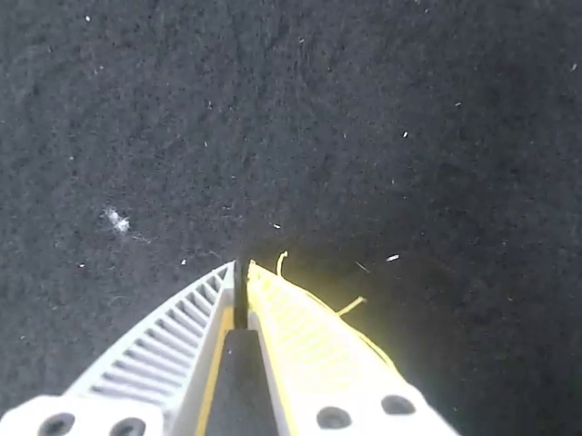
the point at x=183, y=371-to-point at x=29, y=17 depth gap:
5.9 cm
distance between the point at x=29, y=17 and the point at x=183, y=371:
13.3 cm
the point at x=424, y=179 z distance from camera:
13.5 cm
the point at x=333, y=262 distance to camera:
13.4 cm
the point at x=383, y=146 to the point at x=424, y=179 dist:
1.7 cm
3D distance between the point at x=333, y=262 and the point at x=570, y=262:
7.5 cm
